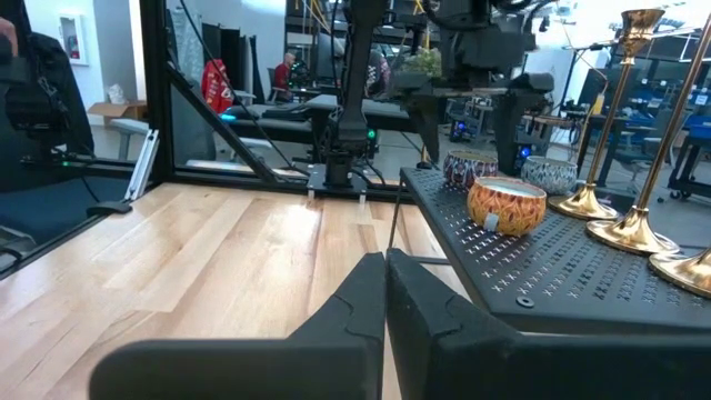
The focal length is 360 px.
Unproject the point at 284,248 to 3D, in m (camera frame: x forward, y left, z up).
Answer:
(0.525, 0.101, -0.068)

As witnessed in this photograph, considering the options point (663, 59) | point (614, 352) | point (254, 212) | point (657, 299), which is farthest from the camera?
point (663, 59)

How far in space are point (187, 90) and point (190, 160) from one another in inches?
8.21

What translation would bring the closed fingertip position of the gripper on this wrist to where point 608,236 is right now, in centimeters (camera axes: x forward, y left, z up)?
(19.4, -20.5, -1.1)

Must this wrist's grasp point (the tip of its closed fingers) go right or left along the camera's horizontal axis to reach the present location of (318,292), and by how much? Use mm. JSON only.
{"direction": "left", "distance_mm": 53}

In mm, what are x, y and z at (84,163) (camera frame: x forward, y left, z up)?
(753, 569, 80)

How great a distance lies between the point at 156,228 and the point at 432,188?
0.418 metres

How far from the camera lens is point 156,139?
70.6 centimetres

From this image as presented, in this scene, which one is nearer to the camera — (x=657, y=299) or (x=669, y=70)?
(x=657, y=299)

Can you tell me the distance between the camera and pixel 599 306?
20.5 cm

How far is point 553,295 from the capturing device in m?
0.211

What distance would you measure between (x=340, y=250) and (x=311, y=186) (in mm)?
248

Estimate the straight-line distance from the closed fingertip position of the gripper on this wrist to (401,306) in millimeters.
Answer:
23

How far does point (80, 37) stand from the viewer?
2974 mm

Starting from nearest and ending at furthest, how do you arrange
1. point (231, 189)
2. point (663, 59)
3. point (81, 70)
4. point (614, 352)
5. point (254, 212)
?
point (614, 352), point (254, 212), point (231, 189), point (81, 70), point (663, 59)

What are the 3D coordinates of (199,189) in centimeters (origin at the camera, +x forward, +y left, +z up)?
(72.7, 31.3, 2.5)

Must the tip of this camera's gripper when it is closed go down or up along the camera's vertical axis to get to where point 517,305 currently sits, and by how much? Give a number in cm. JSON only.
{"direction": "down", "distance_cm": 3.8}

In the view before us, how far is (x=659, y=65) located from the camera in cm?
420.5

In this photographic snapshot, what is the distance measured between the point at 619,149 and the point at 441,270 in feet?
16.863

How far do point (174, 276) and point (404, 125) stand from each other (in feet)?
3.233

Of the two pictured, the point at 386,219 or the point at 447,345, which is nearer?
the point at 447,345

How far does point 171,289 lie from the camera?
0.405m

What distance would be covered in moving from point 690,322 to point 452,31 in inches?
12.67

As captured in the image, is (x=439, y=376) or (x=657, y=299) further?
(x=657, y=299)

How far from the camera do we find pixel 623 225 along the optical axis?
30.3cm

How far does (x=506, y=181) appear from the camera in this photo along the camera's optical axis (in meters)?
0.319

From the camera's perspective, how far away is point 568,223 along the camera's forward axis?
339 millimetres
